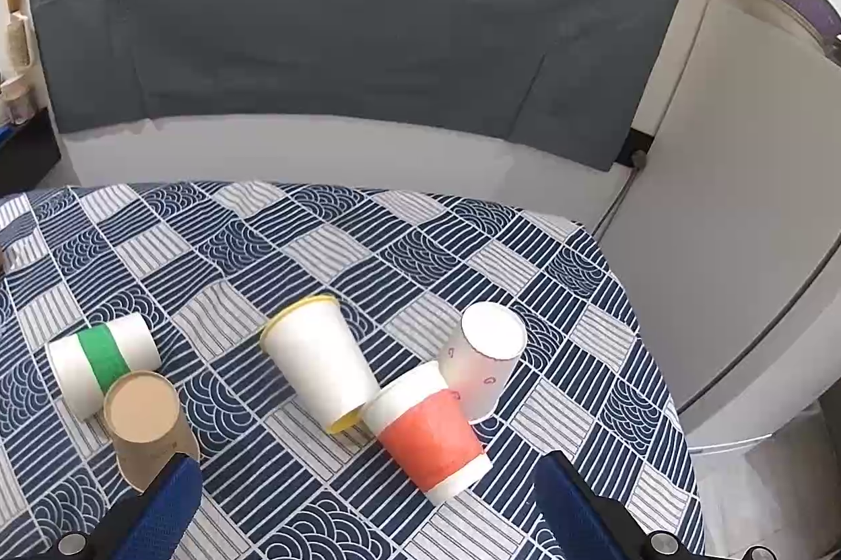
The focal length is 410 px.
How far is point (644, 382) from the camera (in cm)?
38.9
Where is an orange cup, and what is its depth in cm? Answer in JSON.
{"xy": [435, 439], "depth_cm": 27.1}
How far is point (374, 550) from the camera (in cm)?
27.3
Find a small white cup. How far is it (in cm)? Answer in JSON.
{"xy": [482, 358], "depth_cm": 28.3}
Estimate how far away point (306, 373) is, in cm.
30.2
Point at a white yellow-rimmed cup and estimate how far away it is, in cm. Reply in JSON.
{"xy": [320, 365], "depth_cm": 29.9}
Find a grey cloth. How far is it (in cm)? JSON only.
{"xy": [351, 15], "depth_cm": 49.4}
